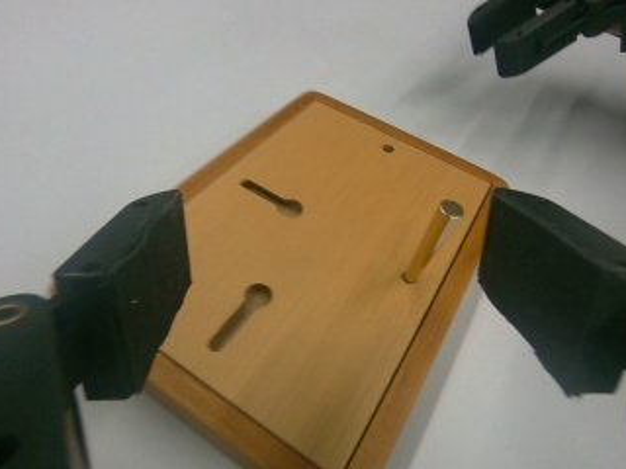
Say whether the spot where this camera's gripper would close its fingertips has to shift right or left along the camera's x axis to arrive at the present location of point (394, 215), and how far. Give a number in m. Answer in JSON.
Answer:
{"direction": "right", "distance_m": 0.032}

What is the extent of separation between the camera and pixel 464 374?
16.8 cm

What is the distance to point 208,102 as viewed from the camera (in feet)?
0.869

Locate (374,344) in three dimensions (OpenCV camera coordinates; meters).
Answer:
(0.021, 0.039, 0.148)

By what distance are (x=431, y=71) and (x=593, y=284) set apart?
301 millimetres

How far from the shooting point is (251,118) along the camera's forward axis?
0.261 m

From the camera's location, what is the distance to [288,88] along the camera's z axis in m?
0.289

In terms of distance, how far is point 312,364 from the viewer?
140 millimetres

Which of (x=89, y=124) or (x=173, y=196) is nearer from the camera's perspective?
(x=173, y=196)

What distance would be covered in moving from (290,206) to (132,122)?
0.119m

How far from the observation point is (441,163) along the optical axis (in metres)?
0.221

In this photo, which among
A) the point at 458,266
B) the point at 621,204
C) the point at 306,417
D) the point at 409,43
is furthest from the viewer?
the point at 409,43

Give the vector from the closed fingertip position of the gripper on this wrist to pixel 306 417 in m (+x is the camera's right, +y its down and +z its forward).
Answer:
(-0.006, 0.061, 0.022)

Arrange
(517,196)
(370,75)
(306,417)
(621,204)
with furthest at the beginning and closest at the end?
(370,75) > (621,204) > (306,417) > (517,196)

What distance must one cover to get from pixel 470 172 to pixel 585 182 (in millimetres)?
102

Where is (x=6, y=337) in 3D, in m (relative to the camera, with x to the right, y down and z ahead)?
(-0.046, 0.016, 0.063)

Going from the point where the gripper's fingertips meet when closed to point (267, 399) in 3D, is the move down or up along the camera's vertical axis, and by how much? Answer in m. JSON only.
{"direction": "down", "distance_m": 0.056}

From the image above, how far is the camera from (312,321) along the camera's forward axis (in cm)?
15.0

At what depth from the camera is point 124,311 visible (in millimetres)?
74

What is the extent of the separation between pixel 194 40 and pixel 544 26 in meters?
0.232

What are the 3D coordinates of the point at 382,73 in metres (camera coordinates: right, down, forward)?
(0.053, -0.122, 0.322)

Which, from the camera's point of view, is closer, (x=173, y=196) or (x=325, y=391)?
(x=173, y=196)

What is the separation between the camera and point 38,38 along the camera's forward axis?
0.940ft

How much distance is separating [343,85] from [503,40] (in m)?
0.113

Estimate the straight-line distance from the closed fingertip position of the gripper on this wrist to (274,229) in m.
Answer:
0.070

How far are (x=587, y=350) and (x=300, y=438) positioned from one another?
3.26 inches

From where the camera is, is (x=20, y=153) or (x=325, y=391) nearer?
(x=325, y=391)
